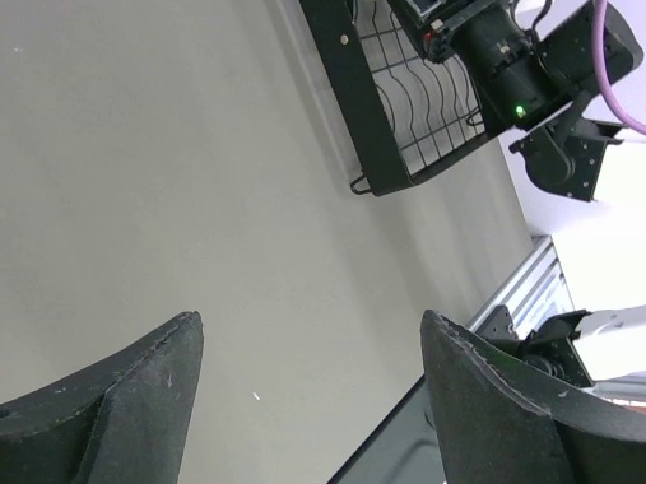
I'd like to know the distance between the point at [157, 156] and the point at [89, 291]. [mm]
116 mm.
From where this photo was taken, how far away is the point at [644, 353] in mm?
488 mm.
what is distance of the point at [424, 390] to the camera
[mm]
569 mm.
Any idea how far the point at [74, 469] is from the point at [644, 353] in mm?
551 mm.
How big is the depth gap between the point at [89, 291] and the point at [74, 469] in mm?
267 mm.
